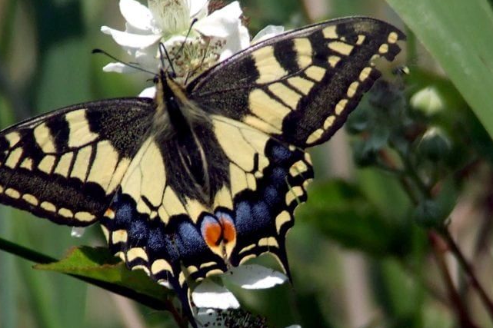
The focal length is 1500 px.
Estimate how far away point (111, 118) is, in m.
0.277
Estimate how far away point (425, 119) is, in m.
0.299
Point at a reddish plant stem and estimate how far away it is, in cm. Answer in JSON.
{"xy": [484, 299], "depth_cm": 28.8}
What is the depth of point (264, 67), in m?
0.271
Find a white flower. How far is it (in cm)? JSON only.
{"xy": [179, 26], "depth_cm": 26.1}
